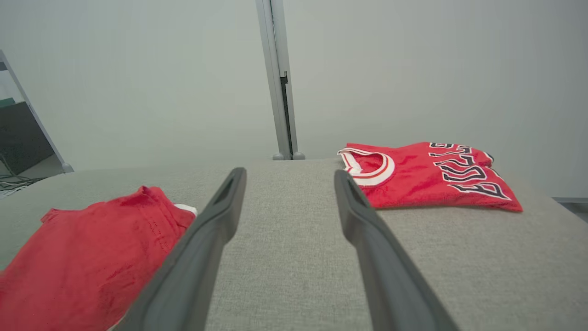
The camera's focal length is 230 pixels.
### Would pixel (236, 76) be farther from the viewpoint than pixel (39, 164)? (Y/N)
N.

### how far away is pixel (242, 37) from pixel (418, 67)
[mm] Digits only.
485

### I want to know how far pixel (418, 67) is from the camera. [mm] Digits only.
603

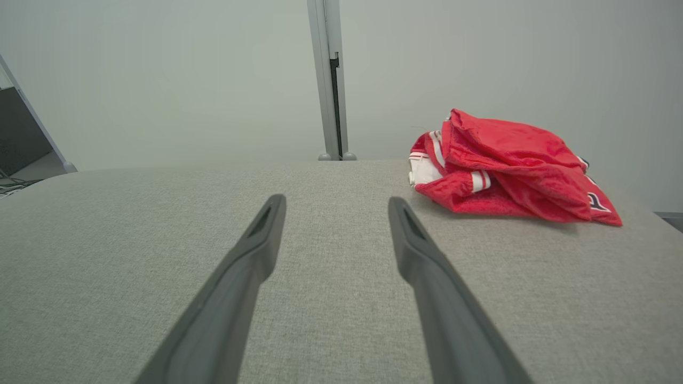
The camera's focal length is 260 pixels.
### Would pixel (206, 225) be farther from the viewpoint than pixel (302, 284)? (Y/N)
Y.

### how far away is pixel (99, 219) from pixel (180, 300)
[mm] Digits only.
229

### I want to know how far pixel (585, 146) is from the camera. [mm] Digits only.
655

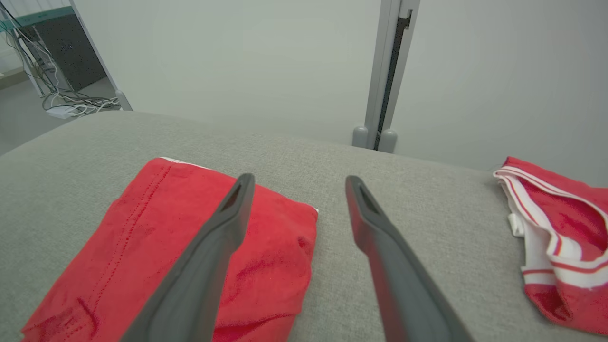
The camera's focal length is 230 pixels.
### Would pixel (213, 78) be farther from the viewpoint than pixel (266, 171)? (Y/N)
Y.

### how far away is pixel (455, 77) from pixel (529, 66)
[mm] Digits only.
122

### I want to know how far pixel (523, 328) is from the camera. [mm] Digits only.
154

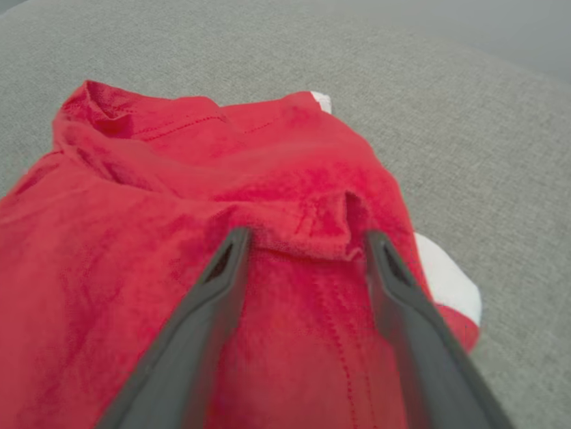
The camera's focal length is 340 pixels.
### Would pixel (494, 304) be farther from the viewpoint than pixel (266, 40)? (Y/N)
N.

### how far away is pixel (266, 40) from pixel (429, 134)
[mm] Digits only.
153

### I want to know how far pixel (429, 134) is from the camera. [mm] Digits only.
185

